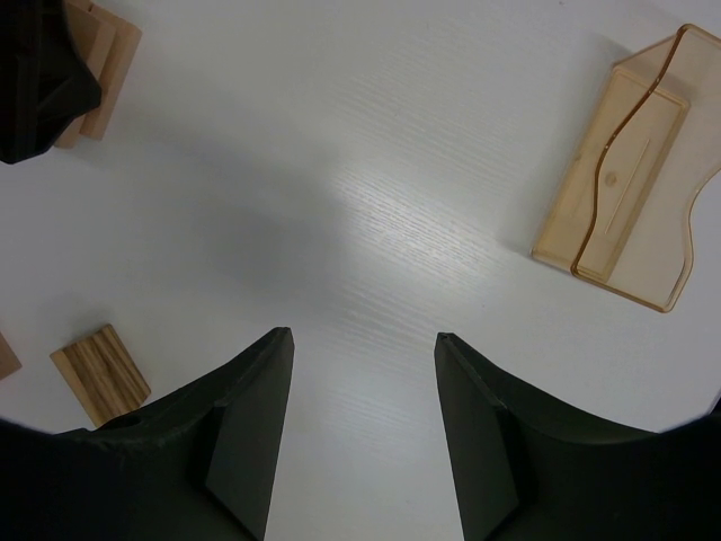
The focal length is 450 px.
What's the camera depth reading for the translucent amber plastic box at (631,214) (centimetres)?
34.2 cm

Guess how far the cylinder at (98,372) is from the lens. [centimetres]
29.0 cm

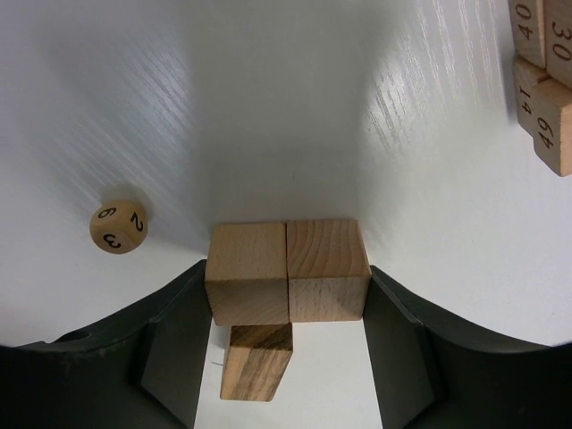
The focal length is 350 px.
What's the camera depth reading for the point at (501,397) (centimetres)?
5.4 cm

Guess how far the point at (292,370) is from the lens. [centimetres]
23.6 cm

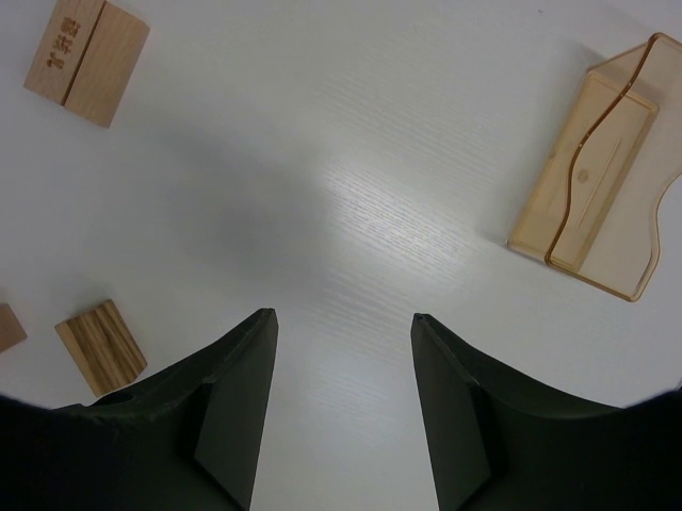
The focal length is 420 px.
What's the camera depth reading for the point at (451,377) (centimetres)?
9.6 cm

Guess how far the translucent amber box at (598,176) is from the lens. [centimetres]
33.9 cm

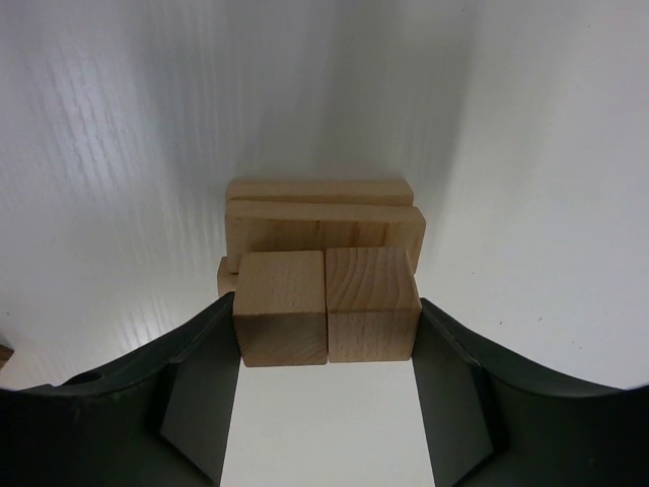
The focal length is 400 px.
What's the camera depth reading for the point at (605,207) (centimetres)?
18.6 cm

Guess how far the light-brown wooden planks at (321,225) is from the lens. [centimetres]
14.6 cm

